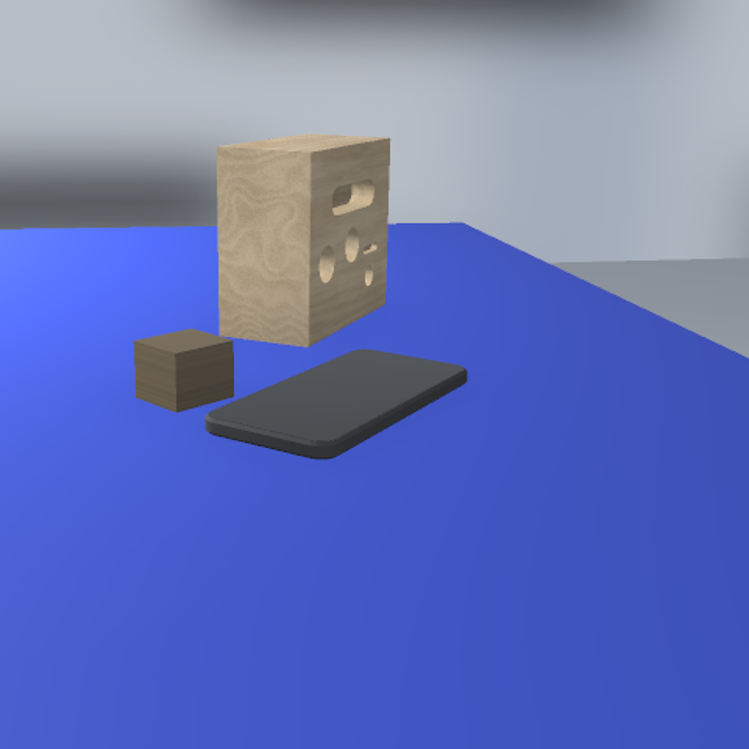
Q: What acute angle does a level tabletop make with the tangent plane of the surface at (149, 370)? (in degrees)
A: 90
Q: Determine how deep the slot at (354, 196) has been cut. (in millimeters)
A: 15
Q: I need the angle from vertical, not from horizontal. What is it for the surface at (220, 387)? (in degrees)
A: 0
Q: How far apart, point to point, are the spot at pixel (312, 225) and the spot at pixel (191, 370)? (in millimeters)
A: 141
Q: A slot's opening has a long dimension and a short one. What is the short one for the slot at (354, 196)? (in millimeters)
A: 17
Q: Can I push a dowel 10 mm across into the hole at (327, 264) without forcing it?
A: Yes
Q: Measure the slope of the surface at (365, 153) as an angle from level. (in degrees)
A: 90
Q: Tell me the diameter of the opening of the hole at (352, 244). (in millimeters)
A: 22
